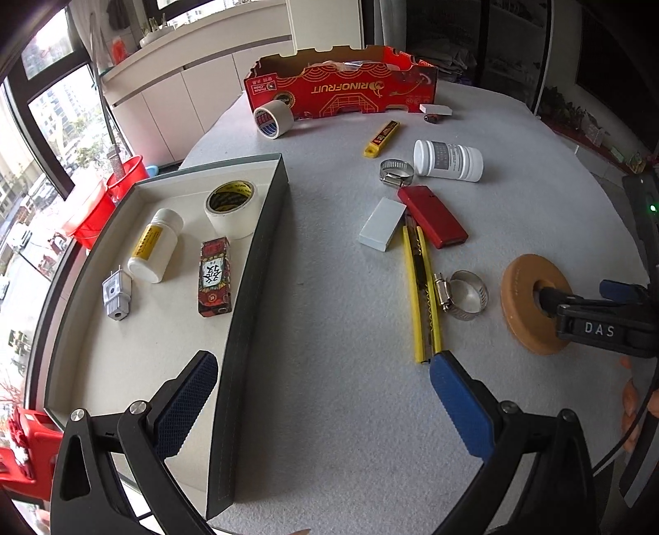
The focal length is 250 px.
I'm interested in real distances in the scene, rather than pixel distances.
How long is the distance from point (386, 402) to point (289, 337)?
0.251 ft

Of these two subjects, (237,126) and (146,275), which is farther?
(237,126)

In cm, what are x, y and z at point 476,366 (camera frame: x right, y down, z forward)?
(10.3, 5.7, 14.0)

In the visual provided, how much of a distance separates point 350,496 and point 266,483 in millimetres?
52

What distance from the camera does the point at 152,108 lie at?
898 millimetres

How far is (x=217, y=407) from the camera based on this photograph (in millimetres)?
113

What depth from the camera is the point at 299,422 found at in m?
0.136

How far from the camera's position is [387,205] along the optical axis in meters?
0.204

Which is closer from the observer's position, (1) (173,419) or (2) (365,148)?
(1) (173,419)

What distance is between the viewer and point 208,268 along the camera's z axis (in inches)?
7.12

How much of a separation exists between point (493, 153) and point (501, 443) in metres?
0.360

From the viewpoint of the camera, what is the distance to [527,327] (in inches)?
5.10

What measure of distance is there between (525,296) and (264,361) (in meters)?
0.190

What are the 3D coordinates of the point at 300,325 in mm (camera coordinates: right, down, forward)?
(-16, 30, 170)

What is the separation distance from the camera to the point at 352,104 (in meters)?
0.314

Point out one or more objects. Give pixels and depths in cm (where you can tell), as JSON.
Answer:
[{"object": "yellow-labelled bottle", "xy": [154, 245], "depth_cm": 17.3}, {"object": "tape roll", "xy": [231, 208]}, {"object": "white plug", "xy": [116, 296], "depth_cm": 16.9}, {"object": "red patterned box", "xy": [214, 277], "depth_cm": 17.7}, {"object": "tray", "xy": [263, 230], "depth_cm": 18.2}, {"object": "grey worktop", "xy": [329, 370], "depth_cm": 15.2}]

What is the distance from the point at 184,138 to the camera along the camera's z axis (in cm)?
111.5

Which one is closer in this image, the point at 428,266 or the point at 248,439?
the point at 248,439
